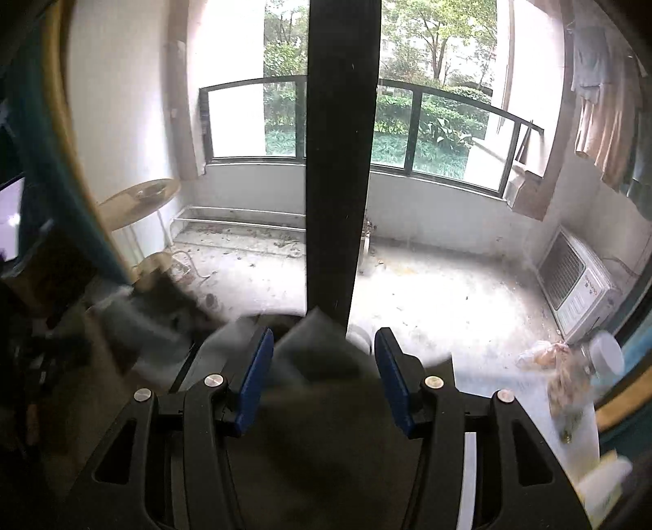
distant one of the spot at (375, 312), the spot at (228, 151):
The spot at (228, 151).
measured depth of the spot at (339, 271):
310 millimeters.
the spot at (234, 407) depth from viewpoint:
68 millimeters.
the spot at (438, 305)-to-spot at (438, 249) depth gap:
396 millimeters.
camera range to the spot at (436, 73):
1009 millimeters.
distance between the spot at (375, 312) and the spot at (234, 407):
1153 millimeters.
